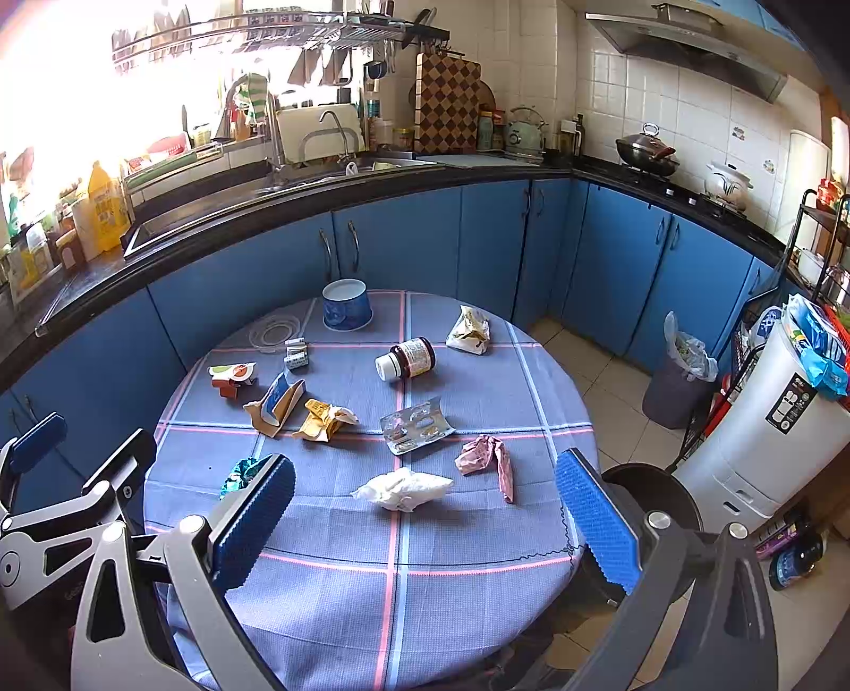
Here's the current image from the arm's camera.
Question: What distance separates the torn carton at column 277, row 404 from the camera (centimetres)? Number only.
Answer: 35.2

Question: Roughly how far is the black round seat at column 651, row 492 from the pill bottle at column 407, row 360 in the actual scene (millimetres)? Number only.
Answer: 419

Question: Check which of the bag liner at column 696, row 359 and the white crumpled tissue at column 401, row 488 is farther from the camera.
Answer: bag liner

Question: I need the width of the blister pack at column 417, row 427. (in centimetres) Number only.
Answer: 4.5

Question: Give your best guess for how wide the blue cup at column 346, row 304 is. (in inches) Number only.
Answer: 2.9

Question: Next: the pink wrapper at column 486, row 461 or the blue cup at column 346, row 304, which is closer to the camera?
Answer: pink wrapper

